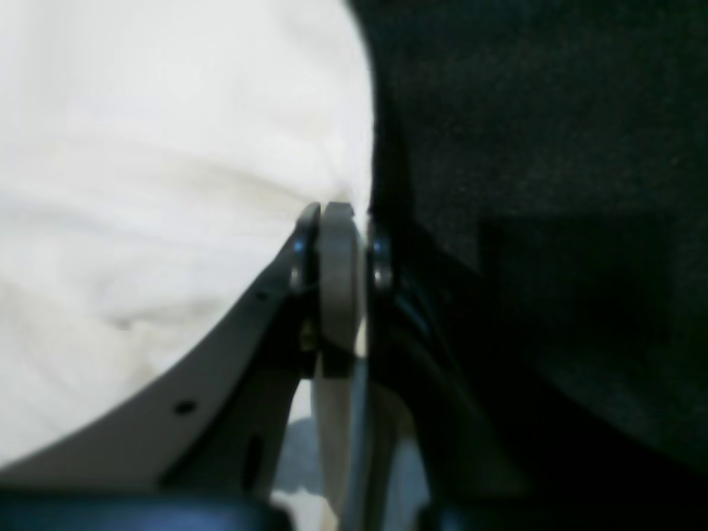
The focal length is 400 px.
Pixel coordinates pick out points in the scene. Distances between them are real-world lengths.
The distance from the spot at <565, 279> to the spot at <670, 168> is 39 mm.
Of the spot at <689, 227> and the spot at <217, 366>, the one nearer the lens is the spot at <217, 366>.
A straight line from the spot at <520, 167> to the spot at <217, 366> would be 99 mm long.
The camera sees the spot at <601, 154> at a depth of 111 mm.
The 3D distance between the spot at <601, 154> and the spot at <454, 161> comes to 39 mm.
